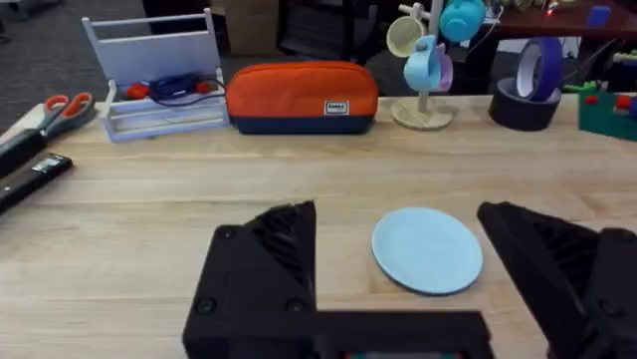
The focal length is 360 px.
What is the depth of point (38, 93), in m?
2.70
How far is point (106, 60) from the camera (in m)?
0.58
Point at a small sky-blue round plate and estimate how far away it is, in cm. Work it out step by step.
Location: (428, 248)
Opposite edges: (371, 251), (482, 251)
Apparent span = 482 - 371 = 111 px
Real span ~ 11.6 cm
Distance from the camera = focal length * real span / apparent span = 360 * 11.6 / 111 = 37.6 cm
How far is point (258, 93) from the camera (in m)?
0.54
